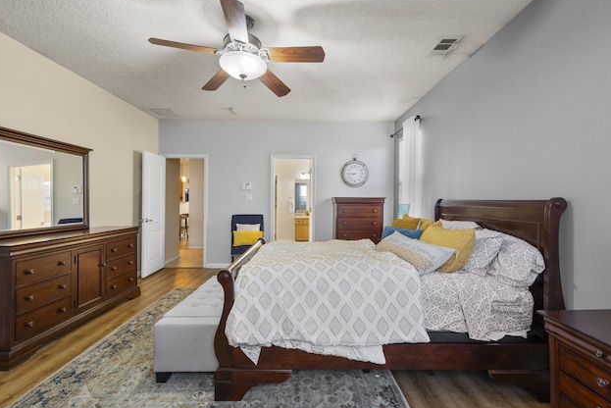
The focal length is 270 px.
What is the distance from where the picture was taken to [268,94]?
3.80 metres

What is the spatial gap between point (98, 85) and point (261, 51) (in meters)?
2.77

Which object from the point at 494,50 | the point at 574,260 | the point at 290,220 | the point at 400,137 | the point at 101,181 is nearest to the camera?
the point at 574,260

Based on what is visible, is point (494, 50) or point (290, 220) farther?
point (290, 220)

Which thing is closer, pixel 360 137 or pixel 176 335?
pixel 176 335

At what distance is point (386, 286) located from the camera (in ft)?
5.80

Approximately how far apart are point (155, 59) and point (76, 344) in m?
2.81

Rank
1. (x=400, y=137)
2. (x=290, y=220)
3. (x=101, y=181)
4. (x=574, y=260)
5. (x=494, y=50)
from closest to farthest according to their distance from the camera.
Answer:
(x=574, y=260)
(x=494, y=50)
(x=101, y=181)
(x=400, y=137)
(x=290, y=220)

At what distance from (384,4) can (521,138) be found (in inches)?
57.9

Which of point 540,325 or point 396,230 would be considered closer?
point 540,325

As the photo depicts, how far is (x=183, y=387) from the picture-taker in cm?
187

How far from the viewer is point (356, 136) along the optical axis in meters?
5.08

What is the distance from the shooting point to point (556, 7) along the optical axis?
1808mm

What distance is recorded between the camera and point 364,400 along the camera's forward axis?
175 cm

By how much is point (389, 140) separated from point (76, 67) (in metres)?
4.62

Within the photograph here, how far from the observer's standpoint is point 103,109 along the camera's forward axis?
3.74 metres

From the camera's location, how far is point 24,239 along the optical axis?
7.91 ft

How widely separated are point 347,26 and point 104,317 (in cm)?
377

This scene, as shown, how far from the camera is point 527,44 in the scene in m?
2.05

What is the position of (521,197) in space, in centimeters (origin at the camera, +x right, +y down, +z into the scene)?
(168, -5, 212)

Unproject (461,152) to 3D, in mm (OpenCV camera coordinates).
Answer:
(1677, -554, 2929)

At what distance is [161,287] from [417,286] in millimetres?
3611

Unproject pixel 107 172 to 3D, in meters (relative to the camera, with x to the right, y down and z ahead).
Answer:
(-2.77, -0.45, 3.84)
